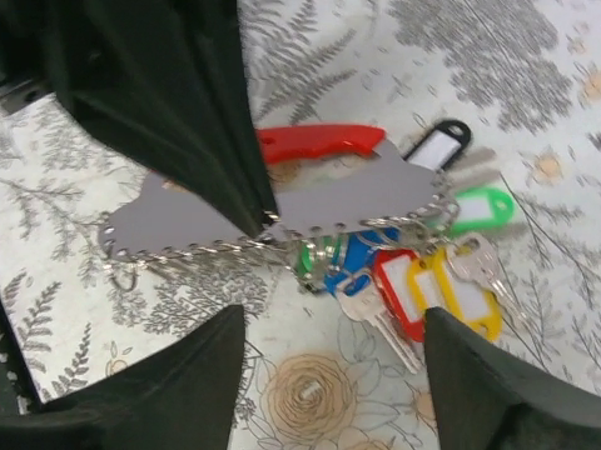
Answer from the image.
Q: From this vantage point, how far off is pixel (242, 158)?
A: roughly 17.3 centimeters
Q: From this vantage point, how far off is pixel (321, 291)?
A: roughly 23.0 centimeters
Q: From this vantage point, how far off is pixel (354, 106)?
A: roughly 26.7 centimeters
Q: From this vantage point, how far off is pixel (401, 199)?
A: roughly 21.8 centimeters
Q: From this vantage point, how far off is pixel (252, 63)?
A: roughly 28.6 centimeters
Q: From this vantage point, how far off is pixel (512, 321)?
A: roughly 21.4 centimeters
